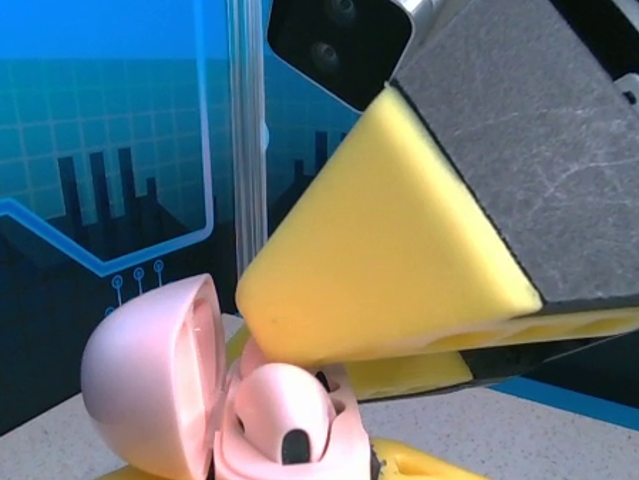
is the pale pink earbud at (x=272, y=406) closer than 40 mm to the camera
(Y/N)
N.

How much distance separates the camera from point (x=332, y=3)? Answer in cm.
15.1

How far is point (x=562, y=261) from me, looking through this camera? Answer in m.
0.069

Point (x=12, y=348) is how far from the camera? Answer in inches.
23.5

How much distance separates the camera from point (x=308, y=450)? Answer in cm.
6.6

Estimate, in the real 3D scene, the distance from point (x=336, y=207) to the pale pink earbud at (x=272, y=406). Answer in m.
0.027

